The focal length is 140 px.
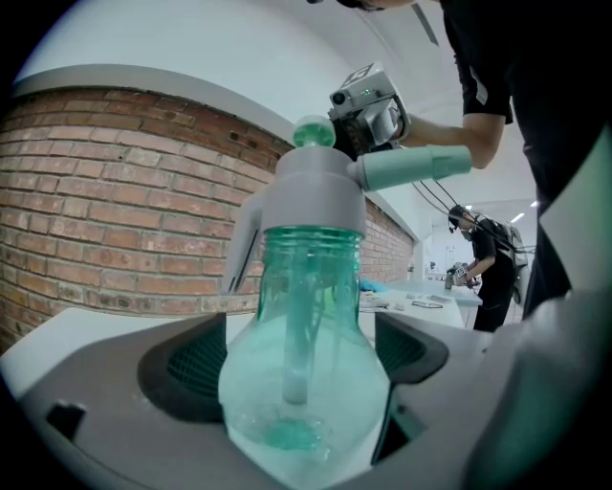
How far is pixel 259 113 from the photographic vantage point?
376 mm

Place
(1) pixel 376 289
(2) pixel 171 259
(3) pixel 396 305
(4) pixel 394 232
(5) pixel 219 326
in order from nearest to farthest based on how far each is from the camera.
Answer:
(5) pixel 219 326 < (2) pixel 171 259 < (3) pixel 396 305 < (1) pixel 376 289 < (4) pixel 394 232

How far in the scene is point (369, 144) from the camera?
9.5 centimetres

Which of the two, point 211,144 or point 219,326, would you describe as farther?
point 211,144

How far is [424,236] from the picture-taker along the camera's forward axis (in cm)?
246.8

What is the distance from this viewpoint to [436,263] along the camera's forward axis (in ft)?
11.573

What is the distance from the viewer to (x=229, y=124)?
15.99 inches

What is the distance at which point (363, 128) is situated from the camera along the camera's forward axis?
3.36 inches

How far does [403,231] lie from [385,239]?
832 millimetres

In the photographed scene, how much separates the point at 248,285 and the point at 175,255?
0.245 meters

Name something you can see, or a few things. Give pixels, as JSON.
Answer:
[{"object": "clear green spray bottle", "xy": [301, 383]}]

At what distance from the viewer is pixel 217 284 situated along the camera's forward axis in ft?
1.303

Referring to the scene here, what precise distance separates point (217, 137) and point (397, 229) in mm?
1952

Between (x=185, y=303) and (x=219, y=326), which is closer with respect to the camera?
(x=219, y=326)

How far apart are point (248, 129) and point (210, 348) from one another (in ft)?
2.186

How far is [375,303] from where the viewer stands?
56.1 centimetres

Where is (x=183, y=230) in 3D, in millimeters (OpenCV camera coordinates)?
(-342, -42, 339)

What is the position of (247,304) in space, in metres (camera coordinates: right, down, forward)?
(-0.193, 0.205, 0.456)
